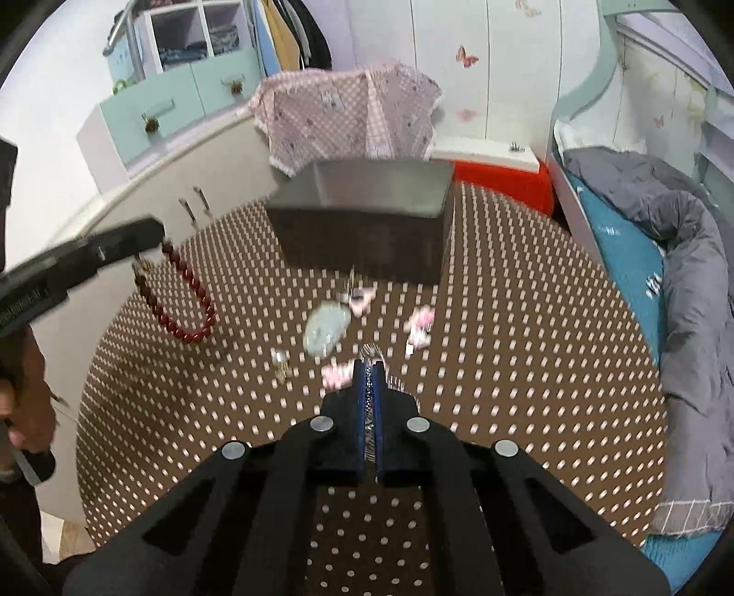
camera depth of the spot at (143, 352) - 21.2 centimeters
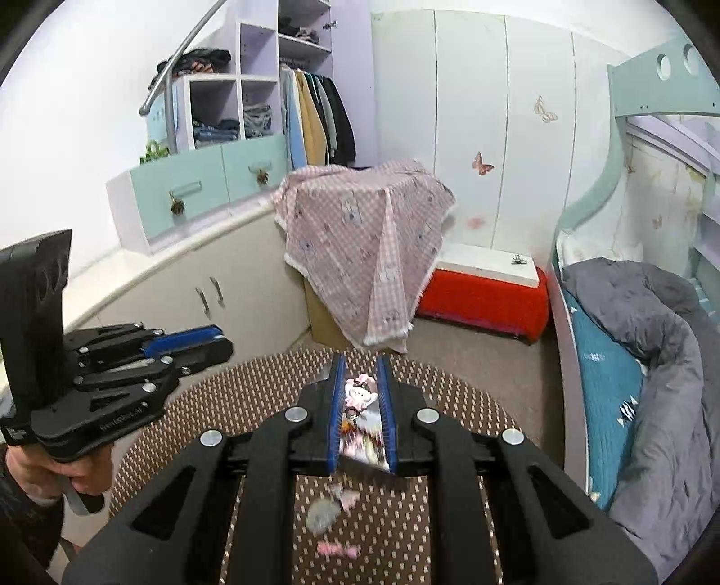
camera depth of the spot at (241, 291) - 100.0 centimeters
